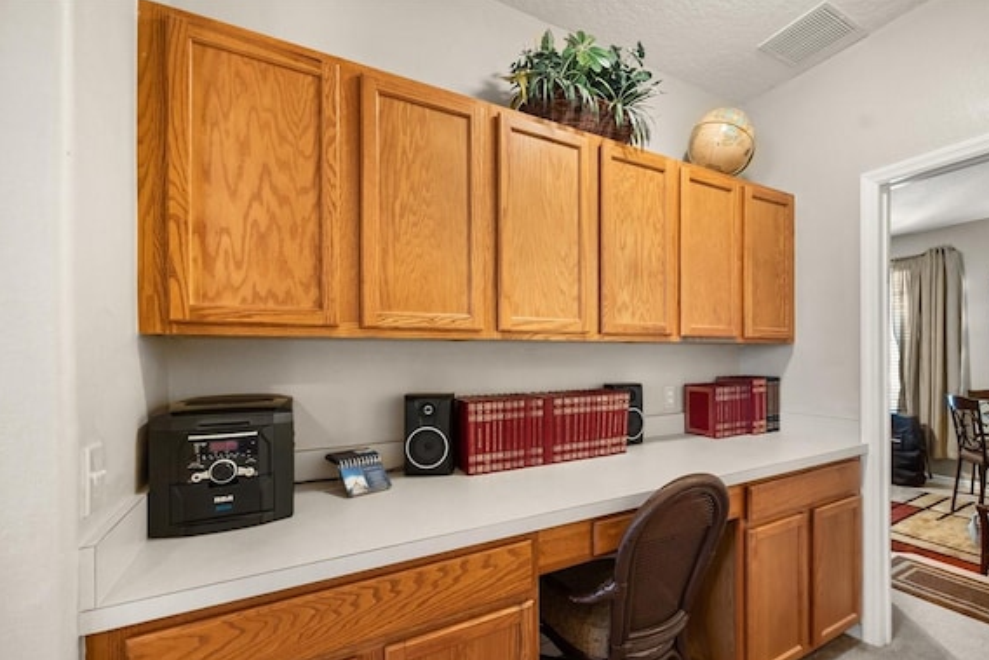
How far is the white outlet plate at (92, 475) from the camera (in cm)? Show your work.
Edges: (90, 443), (90, 515)
Actual span ≈ 13.4 cm
Span in pixels = 515 - 443 = 72 px
Focal length ≈ 460 px
Depth = focal length × actual span / span in pixels = 460 × 13.4 / 72 = 85.6 cm
